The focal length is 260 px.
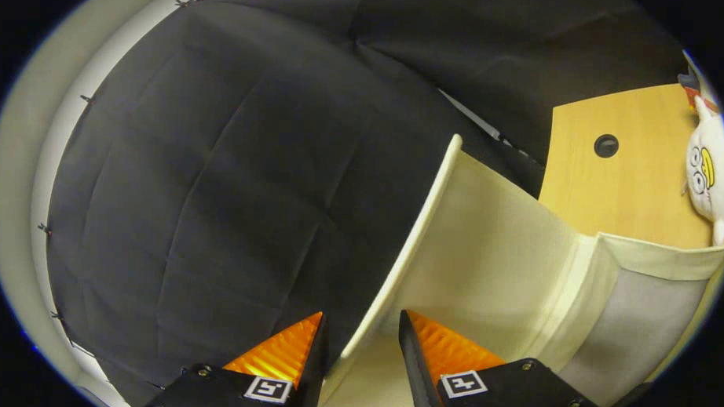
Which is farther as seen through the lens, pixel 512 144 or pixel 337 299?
pixel 512 144

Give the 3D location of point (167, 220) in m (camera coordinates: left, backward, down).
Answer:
(0.519, -0.545, 0.048)

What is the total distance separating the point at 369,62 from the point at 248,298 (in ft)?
2.895

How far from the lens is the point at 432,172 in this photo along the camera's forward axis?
29.38 inches

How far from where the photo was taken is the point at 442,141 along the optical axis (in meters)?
0.761

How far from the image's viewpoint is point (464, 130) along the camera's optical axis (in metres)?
0.785

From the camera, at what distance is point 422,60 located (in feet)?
2.157

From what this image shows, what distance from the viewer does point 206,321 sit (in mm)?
554

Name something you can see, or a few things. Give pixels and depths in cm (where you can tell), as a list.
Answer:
- white plush toy (707, 170)
- wooden table (613, 186)
- black cloth wall (228, 154): 61.3 cm
- storage box (637, 319)

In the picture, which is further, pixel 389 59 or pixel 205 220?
pixel 389 59

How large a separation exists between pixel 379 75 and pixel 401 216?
0.512 m

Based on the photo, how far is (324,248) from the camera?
2.195 ft

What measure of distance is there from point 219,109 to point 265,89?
5.78 inches

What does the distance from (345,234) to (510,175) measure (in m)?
0.629

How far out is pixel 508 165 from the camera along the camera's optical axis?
0.811 m

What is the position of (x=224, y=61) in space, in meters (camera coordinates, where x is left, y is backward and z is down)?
(0.435, -0.611, -0.524)

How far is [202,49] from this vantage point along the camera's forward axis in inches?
23.14
